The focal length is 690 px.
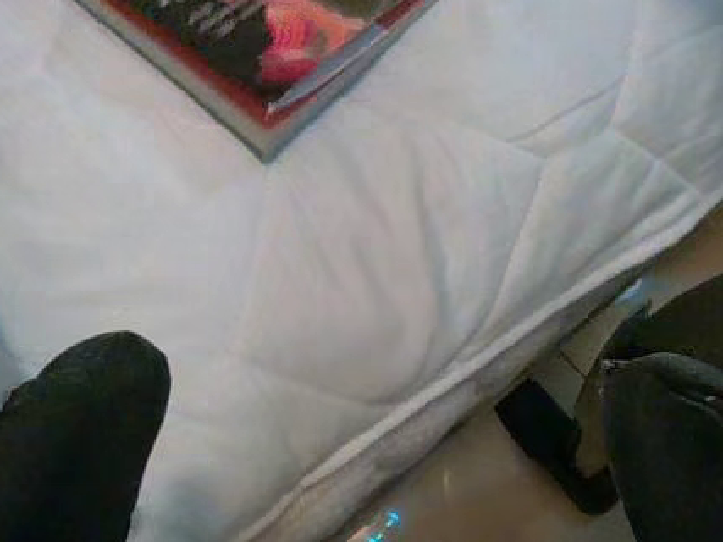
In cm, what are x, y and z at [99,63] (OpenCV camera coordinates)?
(-10.2, -8.0, 27.1)

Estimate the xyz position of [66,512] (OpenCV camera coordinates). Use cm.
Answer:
(-3.0, 2.5, 6.8)

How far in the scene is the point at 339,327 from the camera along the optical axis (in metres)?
0.260

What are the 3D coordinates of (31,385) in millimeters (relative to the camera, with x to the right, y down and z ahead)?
(-40, 14, 81)

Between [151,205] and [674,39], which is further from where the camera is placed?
[674,39]

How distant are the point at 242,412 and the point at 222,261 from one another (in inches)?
2.15

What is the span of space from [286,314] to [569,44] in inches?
6.71

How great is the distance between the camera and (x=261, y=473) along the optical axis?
0.247 metres

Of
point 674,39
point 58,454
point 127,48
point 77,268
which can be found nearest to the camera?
point 58,454

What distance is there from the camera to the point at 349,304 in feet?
0.859

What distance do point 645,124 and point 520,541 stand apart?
0.622m

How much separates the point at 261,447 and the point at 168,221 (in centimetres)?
8.9

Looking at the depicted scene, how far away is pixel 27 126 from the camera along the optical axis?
25.6cm

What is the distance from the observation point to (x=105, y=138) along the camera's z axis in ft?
0.849

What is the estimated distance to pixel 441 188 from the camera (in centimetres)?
28.1

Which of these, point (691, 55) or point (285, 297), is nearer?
point (285, 297)

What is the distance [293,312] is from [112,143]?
93 mm

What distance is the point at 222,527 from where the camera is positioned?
239 millimetres

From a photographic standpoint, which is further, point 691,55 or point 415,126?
point 691,55

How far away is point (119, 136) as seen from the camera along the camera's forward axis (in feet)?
0.852

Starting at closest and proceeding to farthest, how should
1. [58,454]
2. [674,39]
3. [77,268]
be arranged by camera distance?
[58,454], [77,268], [674,39]

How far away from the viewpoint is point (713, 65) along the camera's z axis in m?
0.337

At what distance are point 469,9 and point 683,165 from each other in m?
0.127
